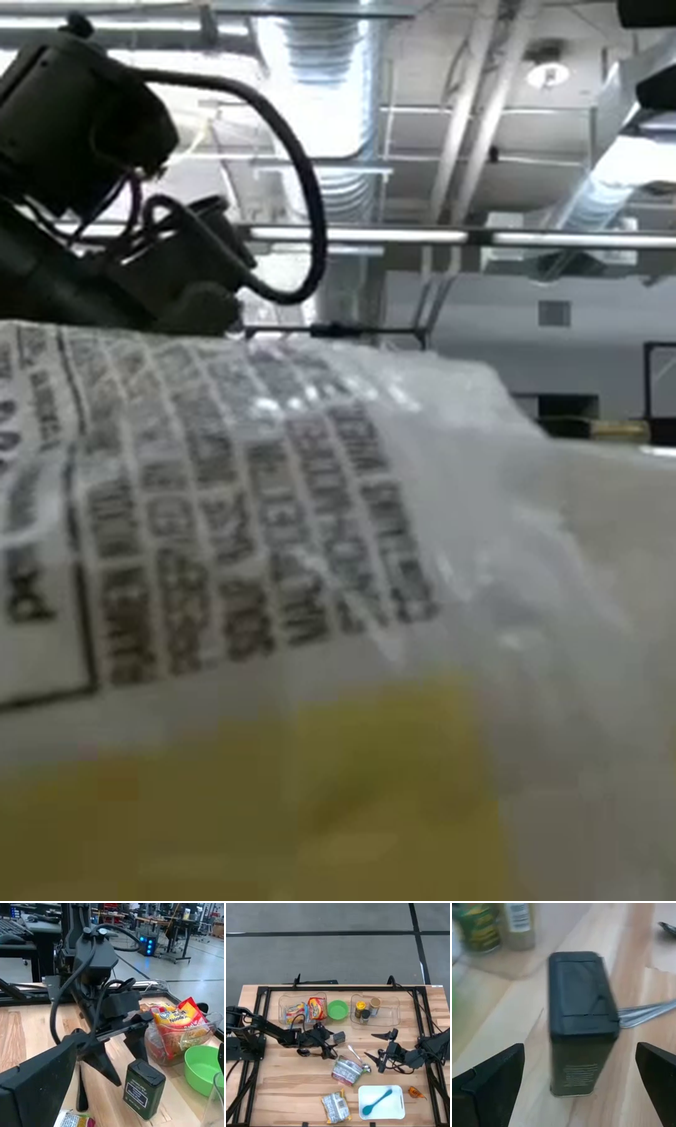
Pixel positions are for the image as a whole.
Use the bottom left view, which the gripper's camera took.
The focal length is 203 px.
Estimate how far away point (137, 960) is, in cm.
462.4
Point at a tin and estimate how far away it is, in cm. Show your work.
Pixel: (143, 1088)
Edges: (125, 1085), (161, 1094)
Apparent size = sqrt((161 - 125)**2 + (1094 - 1085)**2) = 37 px
True size ~ 6.0 cm
Depth = focal length * true size / apparent size = 203 * 6.0 / 37 = 32.9 cm
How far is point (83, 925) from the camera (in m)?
0.369
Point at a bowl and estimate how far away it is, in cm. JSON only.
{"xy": [204, 1070], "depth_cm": 44.2}
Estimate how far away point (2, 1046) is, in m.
0.431
